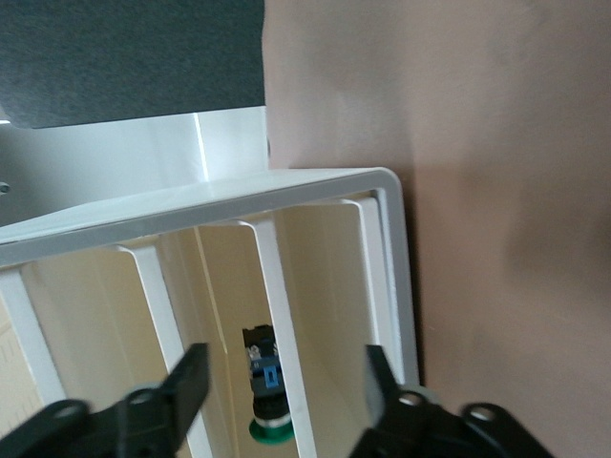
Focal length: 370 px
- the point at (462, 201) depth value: 18.4 cm
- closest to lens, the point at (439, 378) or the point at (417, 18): the point at (417, 18)
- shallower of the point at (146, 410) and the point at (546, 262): the point at (146, 410)
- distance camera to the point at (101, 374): 25.6 cm
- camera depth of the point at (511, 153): 14.9 cm
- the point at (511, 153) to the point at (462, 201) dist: 3.9 cm
